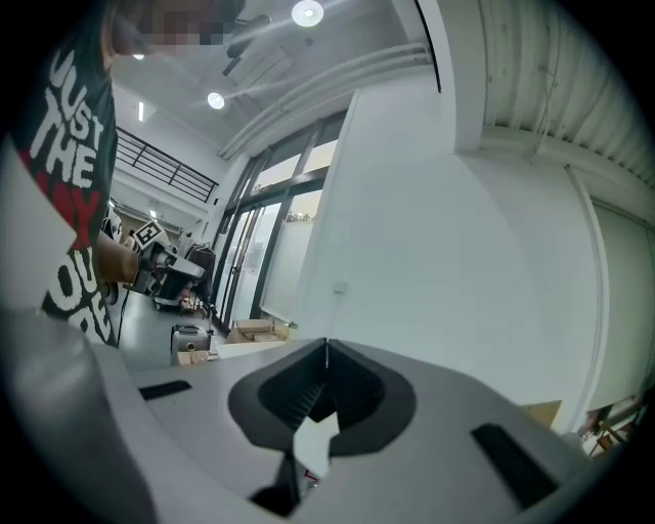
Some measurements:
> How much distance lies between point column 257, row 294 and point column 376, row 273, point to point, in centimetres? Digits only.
156.3
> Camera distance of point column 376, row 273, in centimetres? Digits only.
96.8
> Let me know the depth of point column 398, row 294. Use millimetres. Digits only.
863
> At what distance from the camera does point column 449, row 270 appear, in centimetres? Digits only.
75.0
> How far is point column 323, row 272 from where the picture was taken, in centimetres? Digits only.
116.8
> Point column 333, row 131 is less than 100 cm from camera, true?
nope
